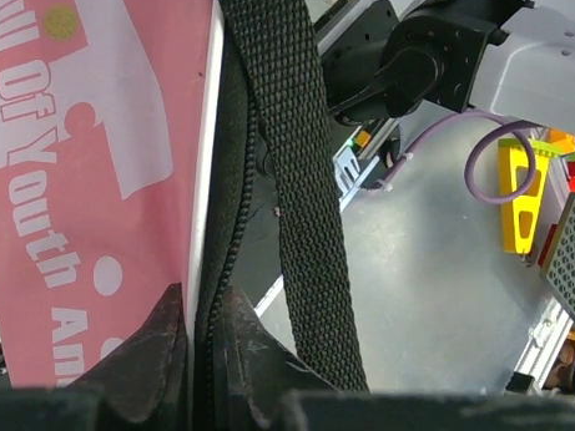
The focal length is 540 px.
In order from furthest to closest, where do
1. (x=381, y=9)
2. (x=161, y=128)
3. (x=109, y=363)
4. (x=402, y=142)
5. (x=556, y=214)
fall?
(x=556, y=214) → (x=402, y=142) → (x=381, y=9) → (x=161, y=128) → (x=109, y=363)

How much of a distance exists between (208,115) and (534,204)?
0.669 m

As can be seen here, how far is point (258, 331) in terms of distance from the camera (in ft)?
0.336

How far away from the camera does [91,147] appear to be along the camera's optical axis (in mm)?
179

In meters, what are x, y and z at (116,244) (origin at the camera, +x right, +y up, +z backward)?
(-0.057, -0.010, -0.171)

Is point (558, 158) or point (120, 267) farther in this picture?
point (558, 158)

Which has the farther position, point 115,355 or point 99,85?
point 99,85

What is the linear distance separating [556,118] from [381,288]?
0.239m

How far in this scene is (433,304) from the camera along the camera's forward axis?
60.5 centimetres

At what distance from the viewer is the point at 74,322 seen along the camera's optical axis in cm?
18.3

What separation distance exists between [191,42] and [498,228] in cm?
62.6

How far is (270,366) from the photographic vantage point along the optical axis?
86 millimetres

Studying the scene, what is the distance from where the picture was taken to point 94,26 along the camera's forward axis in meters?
0.178

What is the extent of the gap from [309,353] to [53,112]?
0.131 m

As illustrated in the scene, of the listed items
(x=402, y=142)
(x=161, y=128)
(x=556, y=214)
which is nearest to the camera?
(x=161, y=128)

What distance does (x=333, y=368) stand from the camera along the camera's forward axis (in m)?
0.131

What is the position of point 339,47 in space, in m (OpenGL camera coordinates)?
(0.044, 0.148, -0.485)

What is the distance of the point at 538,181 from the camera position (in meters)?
0.711

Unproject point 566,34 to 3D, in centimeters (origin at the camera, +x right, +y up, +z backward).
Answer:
(17.2, 11.3, -35.9)

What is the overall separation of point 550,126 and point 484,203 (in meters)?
0.307

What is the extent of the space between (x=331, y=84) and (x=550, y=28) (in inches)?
6.54

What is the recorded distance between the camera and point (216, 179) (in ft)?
0.388

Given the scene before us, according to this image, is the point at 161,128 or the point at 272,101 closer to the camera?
the point at 272,101
